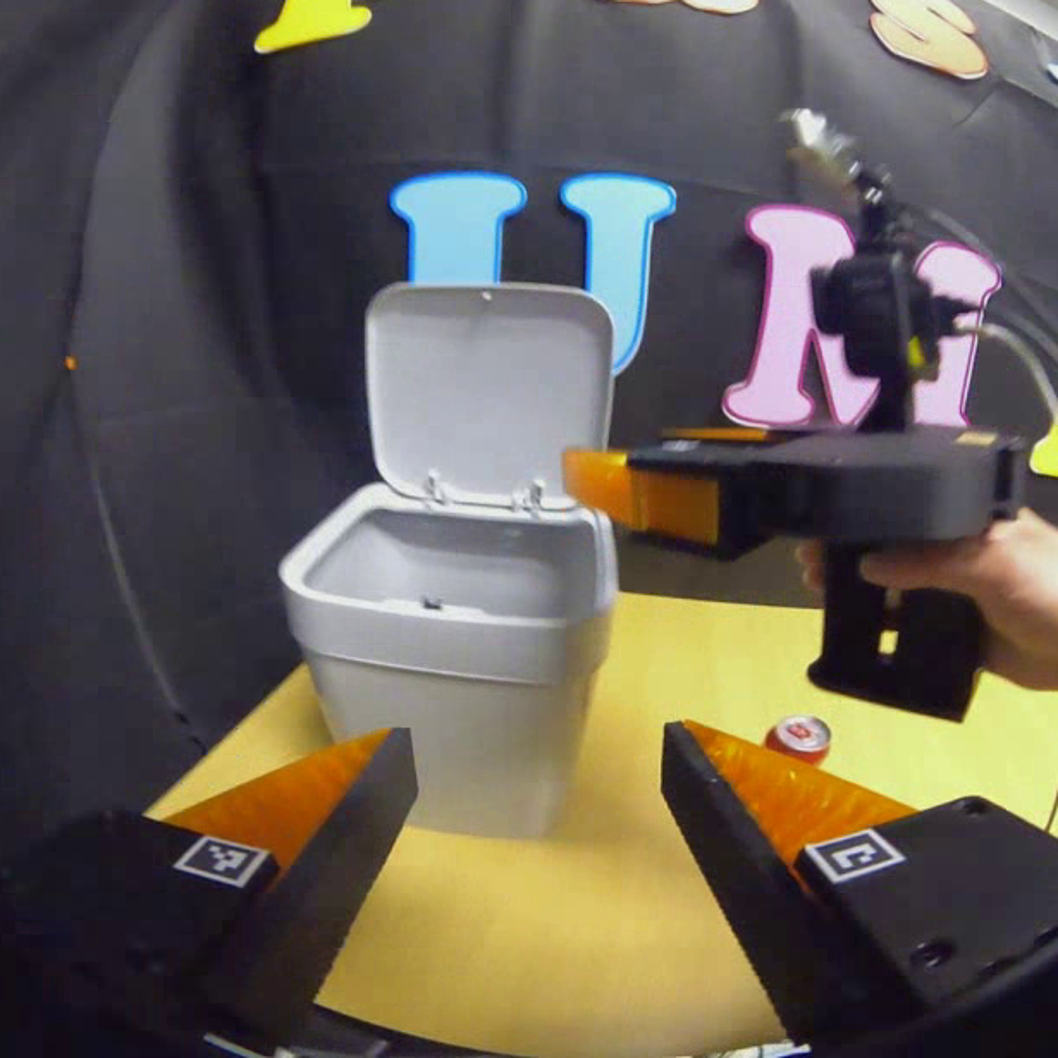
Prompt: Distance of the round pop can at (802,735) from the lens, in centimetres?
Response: 40.6

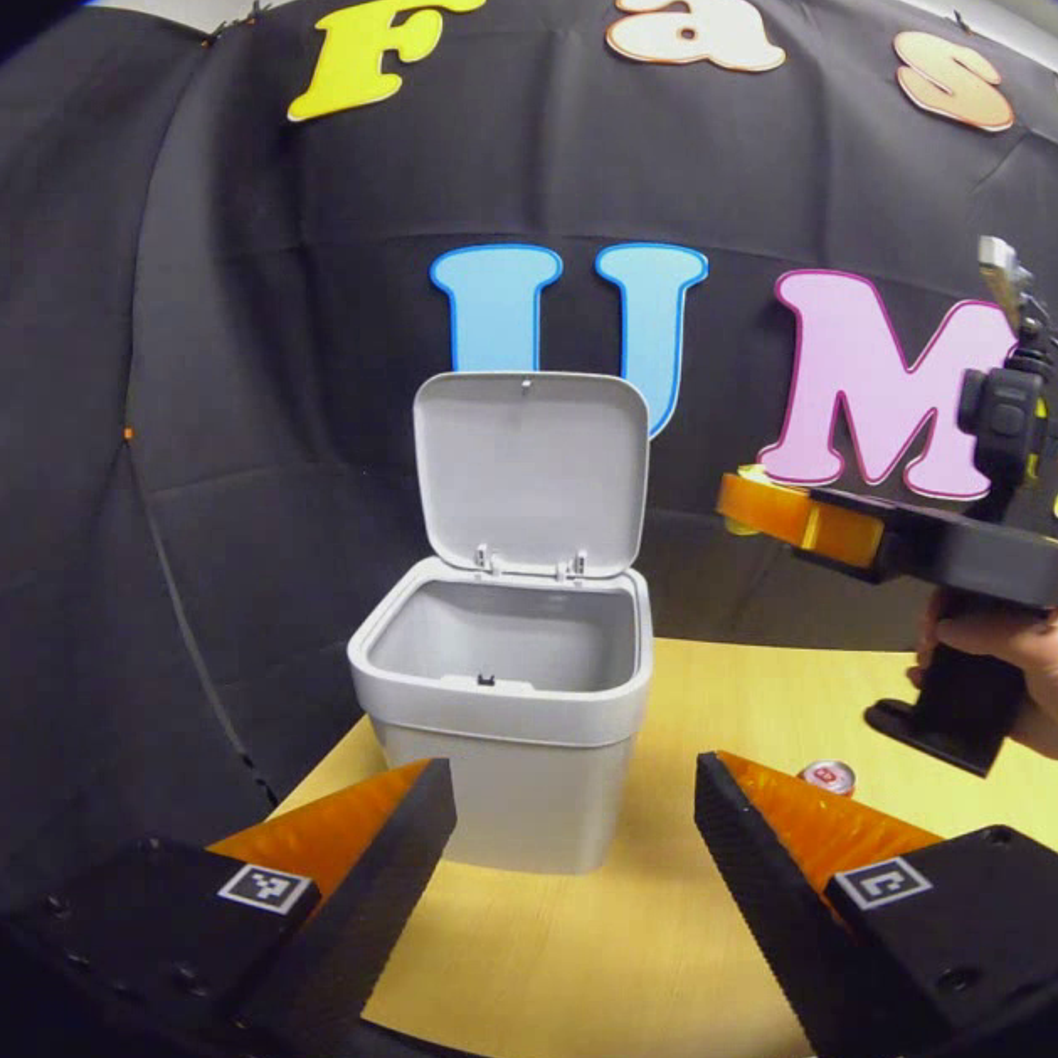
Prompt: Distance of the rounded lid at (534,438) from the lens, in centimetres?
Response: 43.0

